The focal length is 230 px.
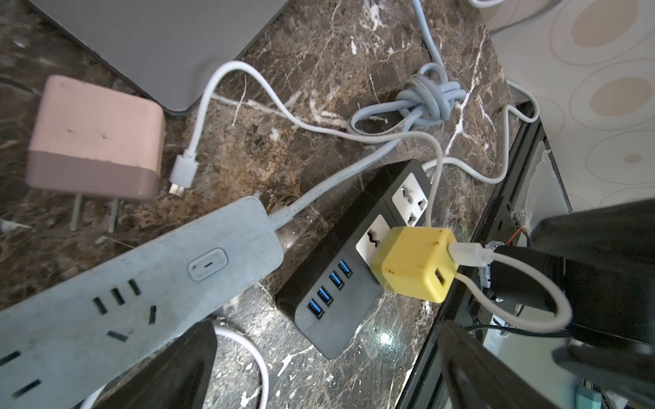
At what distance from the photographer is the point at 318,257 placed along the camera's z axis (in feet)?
0.54

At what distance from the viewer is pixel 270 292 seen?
0.528ft

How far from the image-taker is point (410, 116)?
0.635 ft

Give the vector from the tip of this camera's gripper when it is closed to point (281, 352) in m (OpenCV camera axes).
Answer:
(-0.030, 0.049, 0.068)

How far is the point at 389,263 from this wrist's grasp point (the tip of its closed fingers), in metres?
0.07

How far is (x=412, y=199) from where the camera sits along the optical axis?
194mm

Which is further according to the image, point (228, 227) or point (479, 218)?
point (479, 218)

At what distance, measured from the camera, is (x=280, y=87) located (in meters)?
0.17

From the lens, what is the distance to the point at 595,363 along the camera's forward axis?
72 millimetres

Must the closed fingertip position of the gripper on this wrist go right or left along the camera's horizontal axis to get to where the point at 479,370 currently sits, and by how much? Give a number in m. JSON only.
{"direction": "right", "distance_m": 0.048}

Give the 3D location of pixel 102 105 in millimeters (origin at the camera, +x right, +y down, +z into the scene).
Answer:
(-97, -41, 100)

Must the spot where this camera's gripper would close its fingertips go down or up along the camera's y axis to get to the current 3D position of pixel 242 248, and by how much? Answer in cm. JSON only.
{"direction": "up", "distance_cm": 2.8}

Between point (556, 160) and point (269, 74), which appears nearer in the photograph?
point (269, 74)

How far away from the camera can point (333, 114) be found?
193 mm

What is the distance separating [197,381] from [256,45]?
18.4cm

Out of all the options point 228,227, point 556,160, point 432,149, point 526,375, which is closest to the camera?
point 228,227

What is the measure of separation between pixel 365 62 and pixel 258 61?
4.09 inches

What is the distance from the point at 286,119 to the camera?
172 mm

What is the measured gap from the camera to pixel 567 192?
0.48m

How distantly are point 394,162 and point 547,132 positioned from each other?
435mm

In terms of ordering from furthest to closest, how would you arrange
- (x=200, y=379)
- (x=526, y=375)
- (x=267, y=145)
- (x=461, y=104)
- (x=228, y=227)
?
(x=526, y=375) > (x=461, y=104) > (x=267, y=145) > (x=228, y=227) > (x=200, y=379)

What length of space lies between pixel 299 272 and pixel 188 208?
0.269 ft

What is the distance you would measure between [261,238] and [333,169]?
8.7cm

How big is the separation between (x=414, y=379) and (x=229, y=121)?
0.28m

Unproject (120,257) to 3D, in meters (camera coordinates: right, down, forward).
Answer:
(-0.089, 0.022, 0.100)

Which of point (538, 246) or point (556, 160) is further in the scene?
point (556, 160)

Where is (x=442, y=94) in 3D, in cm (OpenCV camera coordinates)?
(9.6, -8.3, 18.6)
